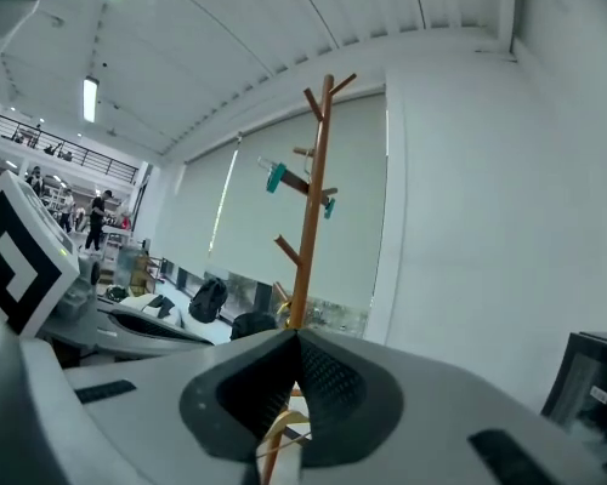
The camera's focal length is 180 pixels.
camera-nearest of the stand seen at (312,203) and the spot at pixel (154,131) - the stand seen at (312,203)
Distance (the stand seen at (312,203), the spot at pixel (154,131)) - 3.85 m
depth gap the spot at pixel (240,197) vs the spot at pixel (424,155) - 0.98 m
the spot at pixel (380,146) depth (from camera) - 1.10 m
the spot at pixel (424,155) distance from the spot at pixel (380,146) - 0.39 m
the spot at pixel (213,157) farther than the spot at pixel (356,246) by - 1.26 m
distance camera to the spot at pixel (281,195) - 1.47 m
